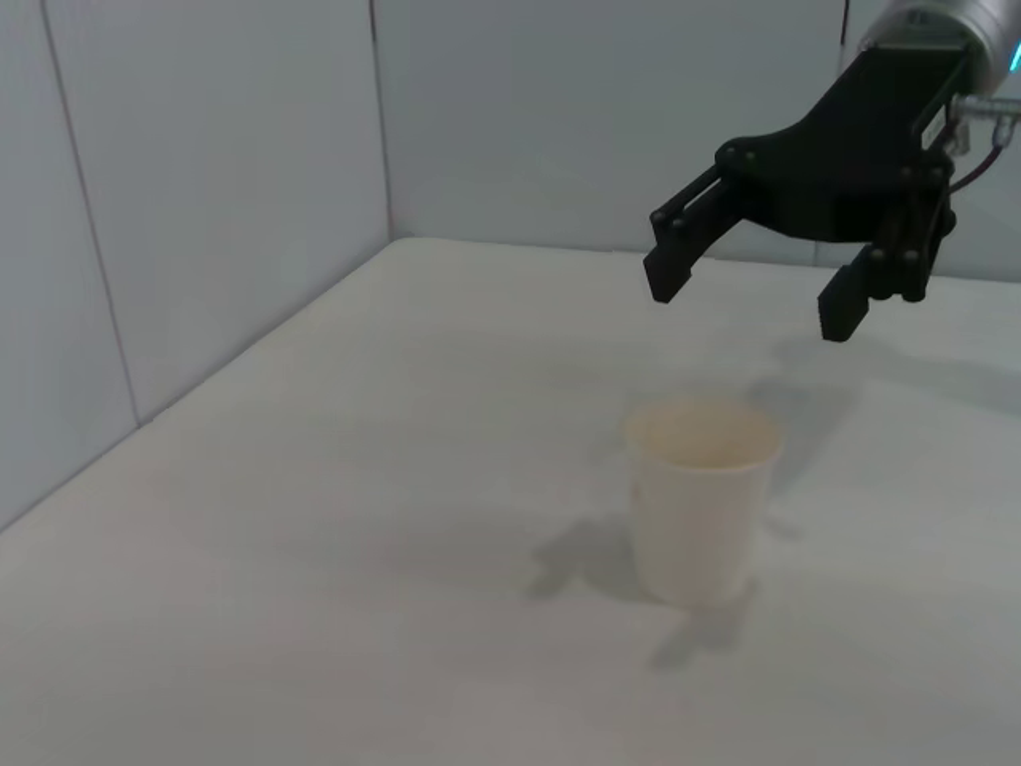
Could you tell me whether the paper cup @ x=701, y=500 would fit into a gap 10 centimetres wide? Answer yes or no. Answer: yes
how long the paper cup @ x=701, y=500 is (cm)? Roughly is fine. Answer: 10 centimetres
